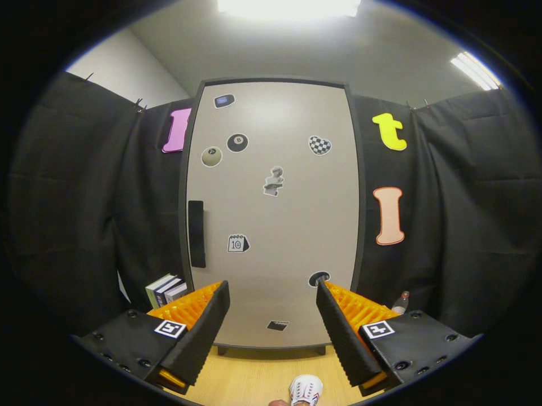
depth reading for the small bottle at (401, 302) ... 62.5 centimeters
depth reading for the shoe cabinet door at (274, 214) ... 35.2 centimeters
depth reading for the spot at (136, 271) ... 83.0 centimeters
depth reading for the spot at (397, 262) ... 74.6 centimeters
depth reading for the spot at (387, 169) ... 80.4 centimeters
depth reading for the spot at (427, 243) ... 66.4 centimeters
